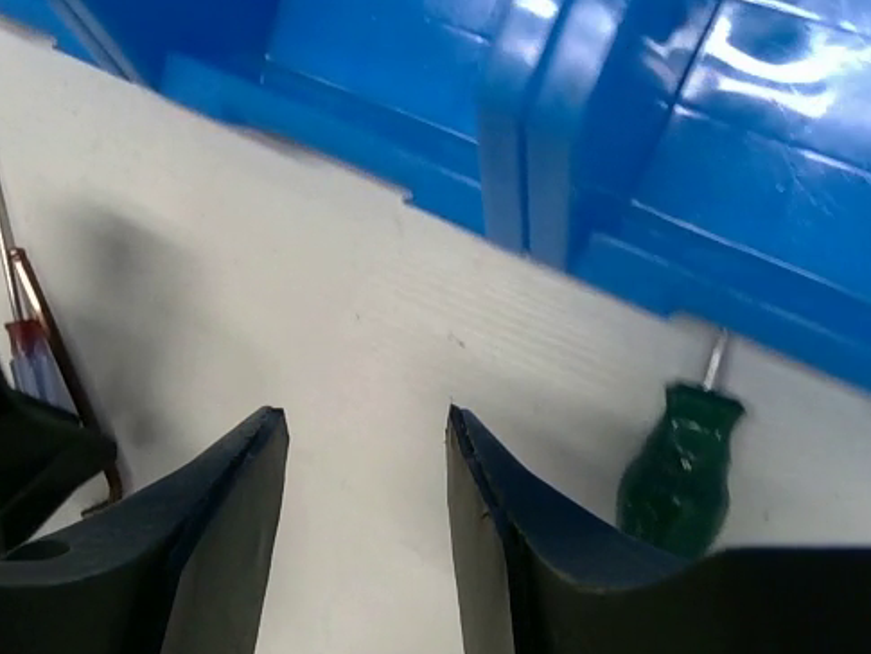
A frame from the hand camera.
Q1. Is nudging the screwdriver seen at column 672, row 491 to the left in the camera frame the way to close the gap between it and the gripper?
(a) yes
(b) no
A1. (a)

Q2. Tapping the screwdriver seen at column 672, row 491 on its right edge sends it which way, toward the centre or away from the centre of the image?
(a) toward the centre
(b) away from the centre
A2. (a)

